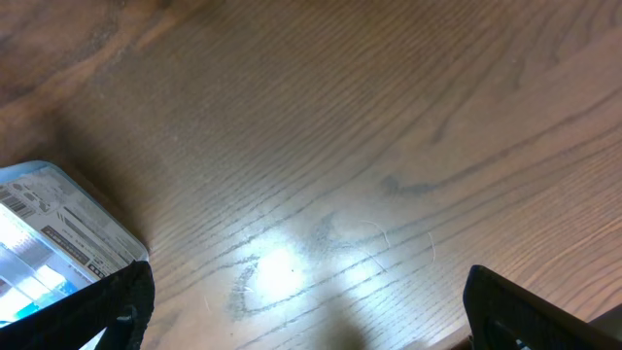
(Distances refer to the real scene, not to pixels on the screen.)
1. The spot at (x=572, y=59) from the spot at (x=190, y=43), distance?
approximately 29 centimeters
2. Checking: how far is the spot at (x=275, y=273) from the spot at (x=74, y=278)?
approximately 14 centimeters
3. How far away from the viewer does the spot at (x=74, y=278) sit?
approximately 20 centimeters
